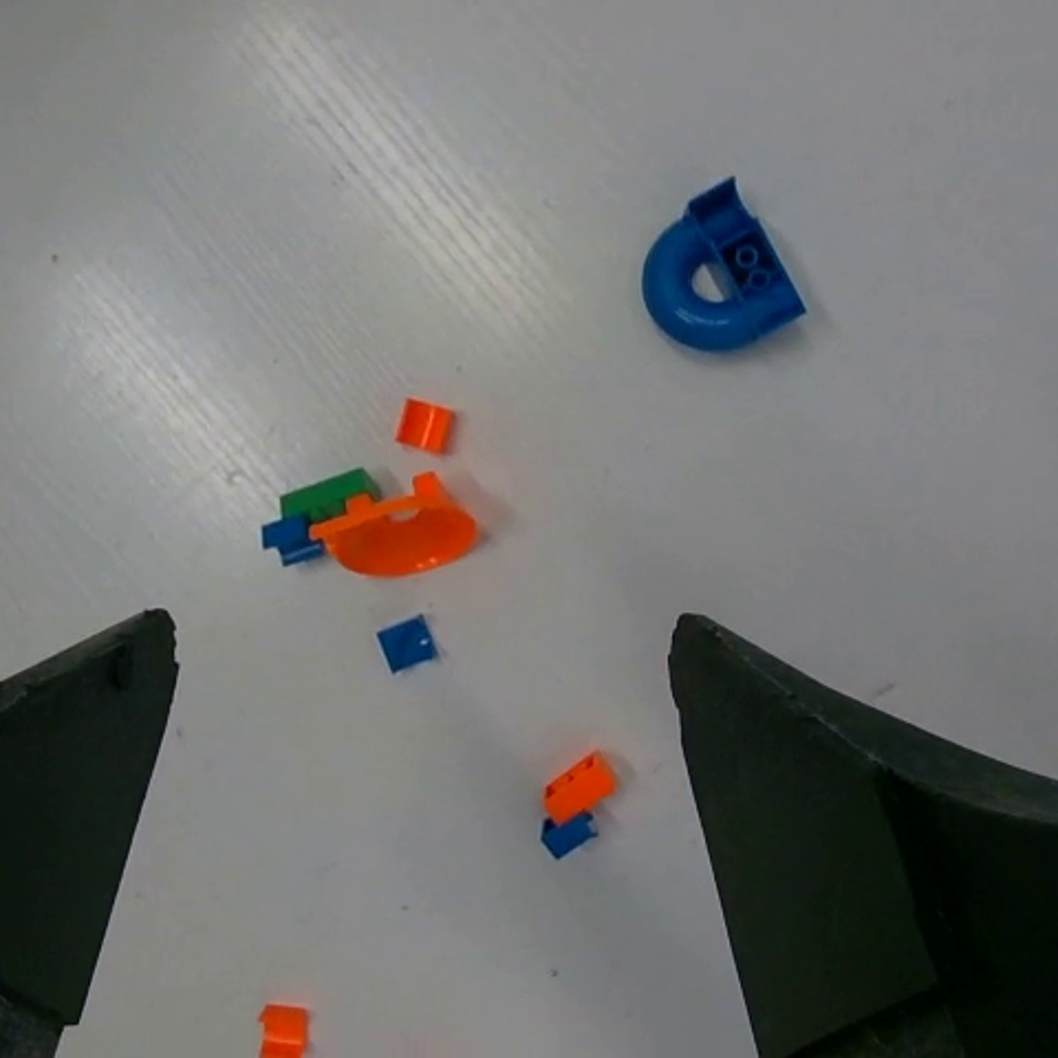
Right or left: which direction should I push the blue arch to widen its gap from the photo's centre line?
[A] right [B] left
A
If the robot turned its wrist camera as little as possible so that the blue arch just slipped out of view, would it turn left or right?
[A] left [B] right
A
Hit the green brick near (327, 497) sideways toward the farthest side edge of the frame. Which way is that, left or right?
[A] left [B] right
B
